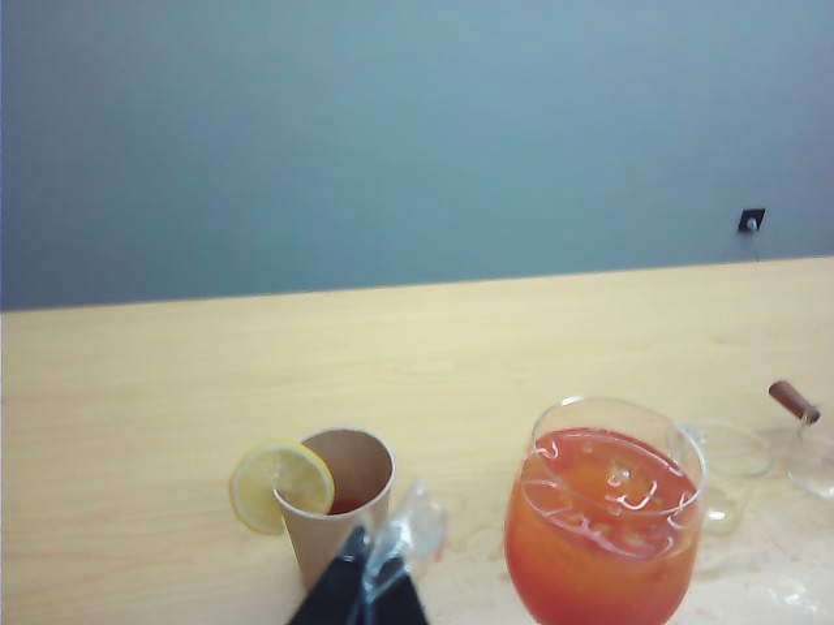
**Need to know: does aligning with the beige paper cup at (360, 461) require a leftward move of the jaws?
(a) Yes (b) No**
a

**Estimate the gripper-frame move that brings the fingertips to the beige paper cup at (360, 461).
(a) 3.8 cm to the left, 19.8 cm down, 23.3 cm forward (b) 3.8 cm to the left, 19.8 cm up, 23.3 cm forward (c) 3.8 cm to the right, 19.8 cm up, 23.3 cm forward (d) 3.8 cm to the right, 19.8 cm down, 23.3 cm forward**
a

